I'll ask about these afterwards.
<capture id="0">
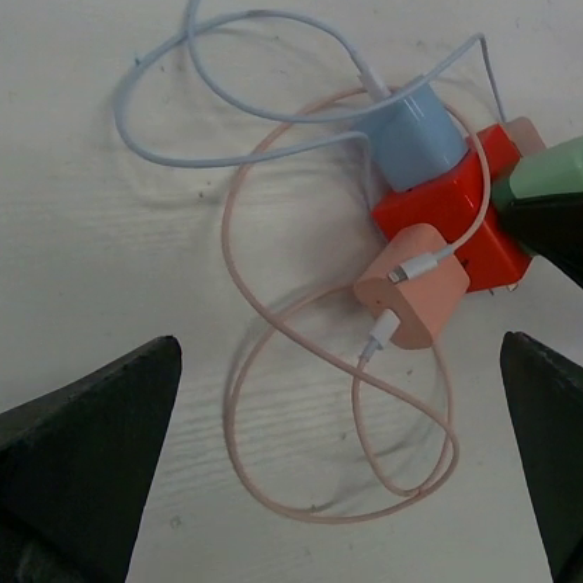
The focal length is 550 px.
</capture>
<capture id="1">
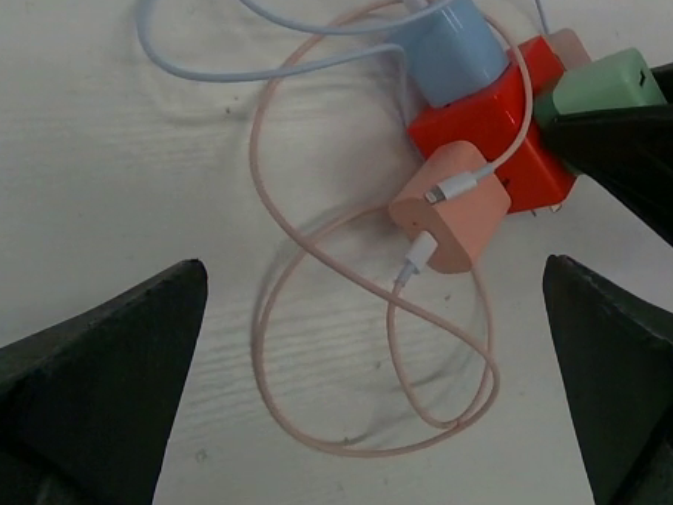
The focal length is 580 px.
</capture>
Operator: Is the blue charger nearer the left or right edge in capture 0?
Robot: right
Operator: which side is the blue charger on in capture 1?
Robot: right
